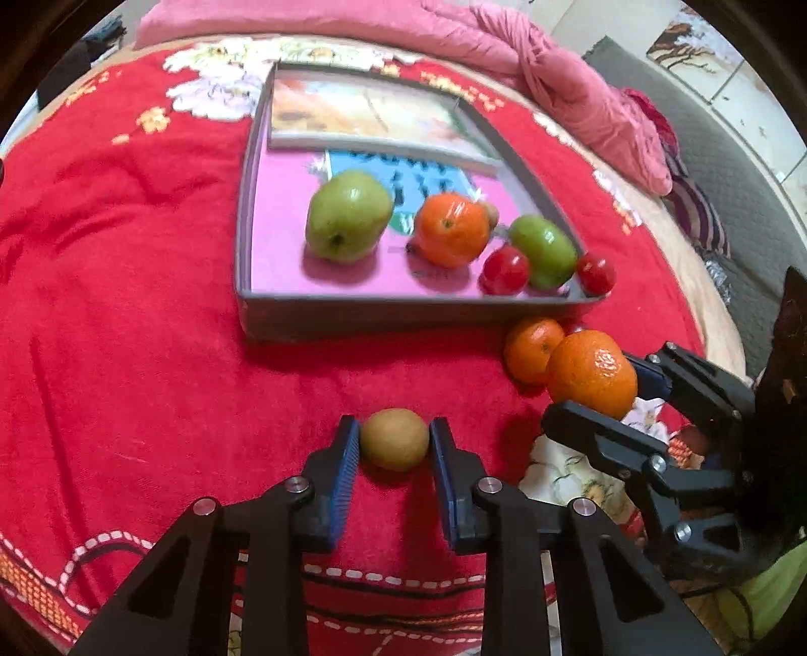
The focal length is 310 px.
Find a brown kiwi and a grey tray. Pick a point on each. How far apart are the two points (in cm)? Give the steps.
Brown kiwi: pixel (394, 439), depth ≈ 11.2 cm
Grey tray: pixel (403, 313), depth ≈ 13.0 cm
Gap in the image plane ≈ 4.8 cm
Depth gap = 13.0 - 11.2 = 1.8 cm
Distance = √(gap in the image plane² + depth gap²) = √(4.8² + 1.8²) = 5.1 cm
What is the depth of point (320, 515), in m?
0.069
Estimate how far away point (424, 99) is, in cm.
27.7
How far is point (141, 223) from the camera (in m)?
0.129
